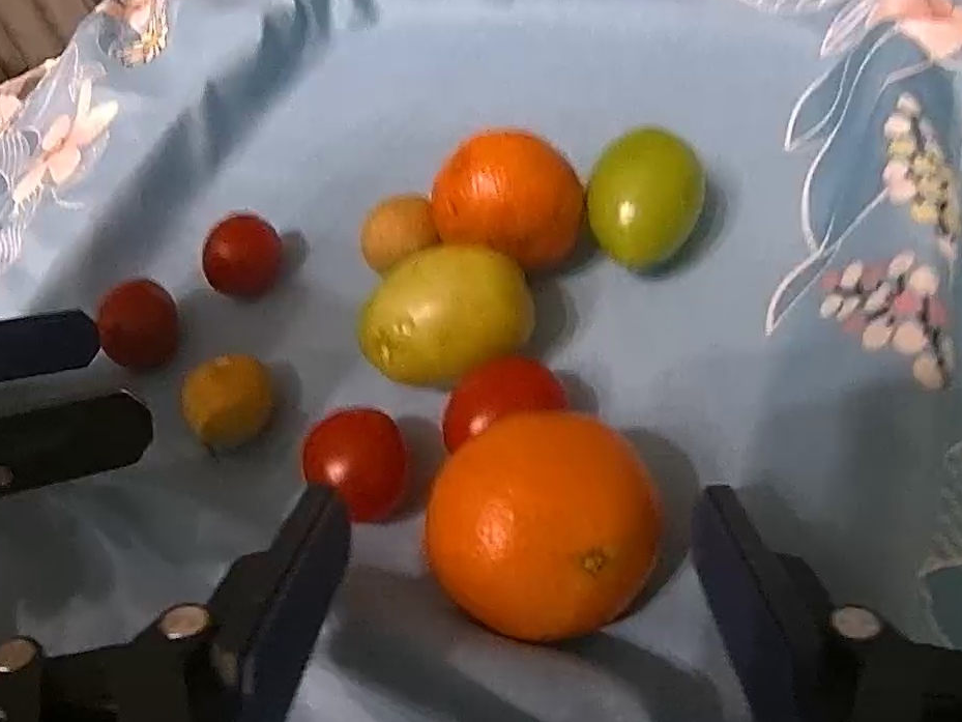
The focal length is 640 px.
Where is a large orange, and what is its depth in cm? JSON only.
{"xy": [542, 524], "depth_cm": 10.5}
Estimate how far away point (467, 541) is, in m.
0.109
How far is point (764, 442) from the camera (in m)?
0.141
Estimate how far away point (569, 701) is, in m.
0.091
